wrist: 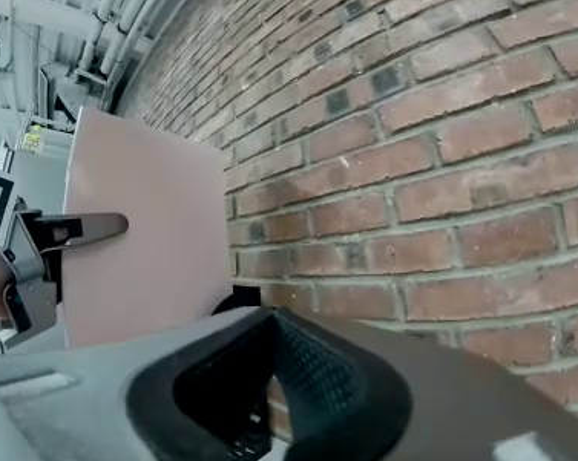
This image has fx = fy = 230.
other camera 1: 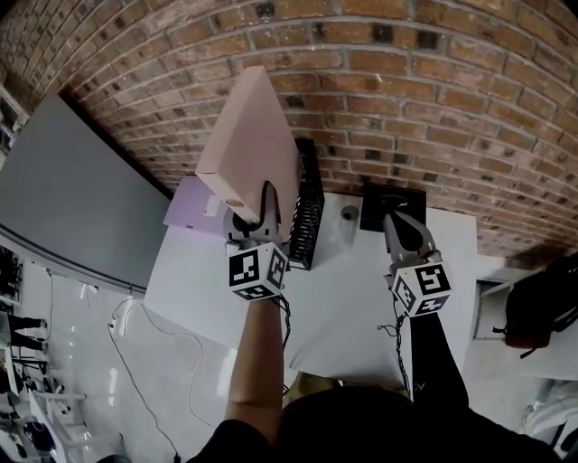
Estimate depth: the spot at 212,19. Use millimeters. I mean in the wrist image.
Around 617 mm
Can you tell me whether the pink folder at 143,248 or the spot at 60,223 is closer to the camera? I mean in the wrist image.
The spot at 60,223
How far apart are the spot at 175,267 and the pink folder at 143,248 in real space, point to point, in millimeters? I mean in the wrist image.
Around 50 mm
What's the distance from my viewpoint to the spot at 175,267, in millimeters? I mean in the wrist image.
Around 291 mm
